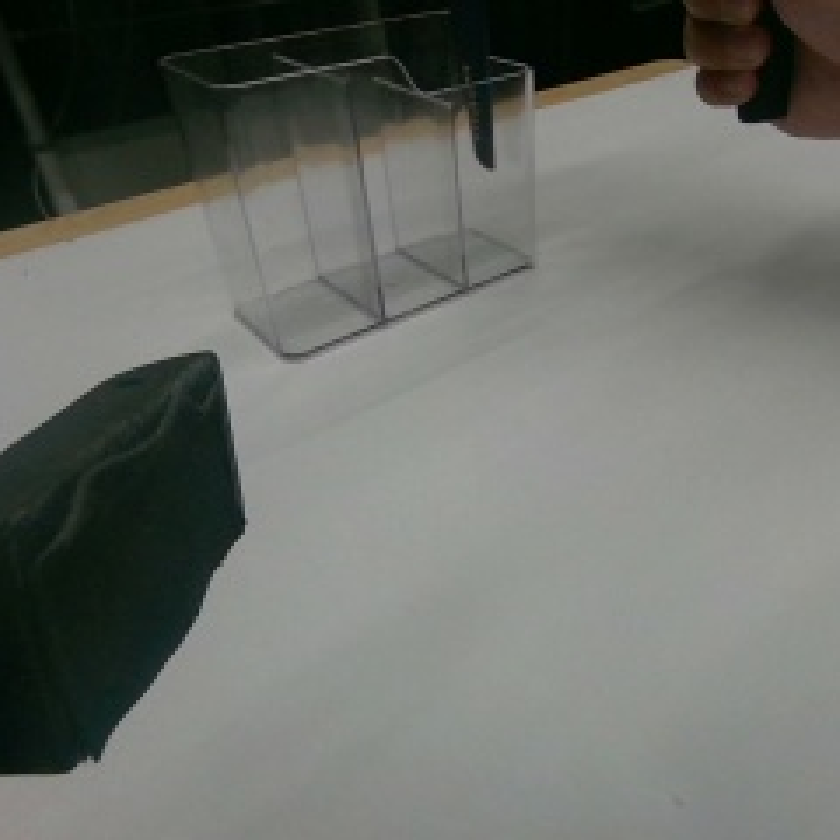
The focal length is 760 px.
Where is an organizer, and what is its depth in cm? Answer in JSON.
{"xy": [365, 218], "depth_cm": 28.1}
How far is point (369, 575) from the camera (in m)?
0.21
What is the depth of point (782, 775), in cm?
16.0
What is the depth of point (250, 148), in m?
0.25
